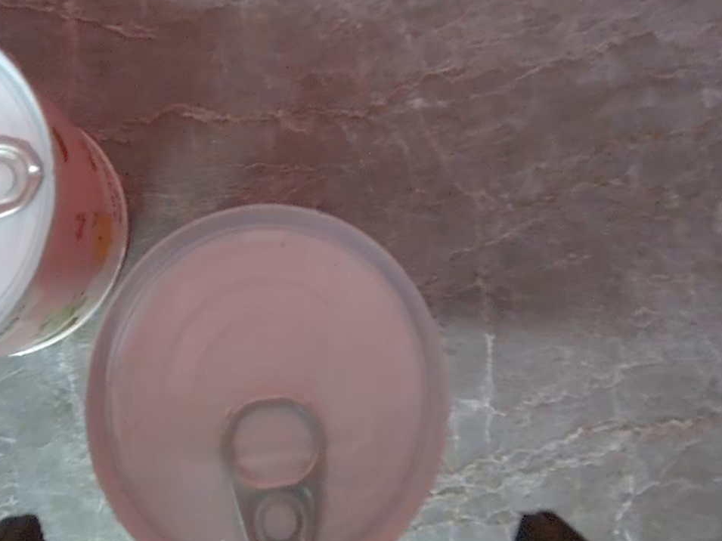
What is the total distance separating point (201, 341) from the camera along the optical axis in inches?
4.04

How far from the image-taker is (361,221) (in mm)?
173

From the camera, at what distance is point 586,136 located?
0.192 meters

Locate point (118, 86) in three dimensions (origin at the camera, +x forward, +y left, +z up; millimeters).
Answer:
(158, 82, 58)

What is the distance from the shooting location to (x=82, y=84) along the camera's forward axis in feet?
0.509

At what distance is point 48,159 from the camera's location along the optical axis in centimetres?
9.7

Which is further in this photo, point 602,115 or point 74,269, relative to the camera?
point 602,115

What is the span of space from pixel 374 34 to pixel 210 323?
120 mm

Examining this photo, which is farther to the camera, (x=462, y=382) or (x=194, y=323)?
(x=462, y=382)

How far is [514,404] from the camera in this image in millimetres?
181

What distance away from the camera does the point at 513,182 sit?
0.608ft

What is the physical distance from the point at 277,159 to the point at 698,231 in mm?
146

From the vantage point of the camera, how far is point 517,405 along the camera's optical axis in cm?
18.1

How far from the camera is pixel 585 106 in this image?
0.631 feet

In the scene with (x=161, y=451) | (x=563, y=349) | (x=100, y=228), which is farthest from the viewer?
(x=563, y=349)

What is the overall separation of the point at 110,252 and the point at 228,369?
0.215 ft

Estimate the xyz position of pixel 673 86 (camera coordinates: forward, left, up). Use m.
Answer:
(0.199, -0.106, 0.060)

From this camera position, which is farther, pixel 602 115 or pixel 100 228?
pixel 602 115

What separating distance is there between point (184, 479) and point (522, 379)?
12.0 centimetres

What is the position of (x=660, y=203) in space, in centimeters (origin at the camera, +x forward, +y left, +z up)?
(19.6, -10.0, 2.2)

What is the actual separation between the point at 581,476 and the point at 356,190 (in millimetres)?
114

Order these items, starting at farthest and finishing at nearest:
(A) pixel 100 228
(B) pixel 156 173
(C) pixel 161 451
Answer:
(B) pixel 156 173 → (A) pixel 100 228 → (C) pixel 161 451

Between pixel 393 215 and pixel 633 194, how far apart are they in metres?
0.083
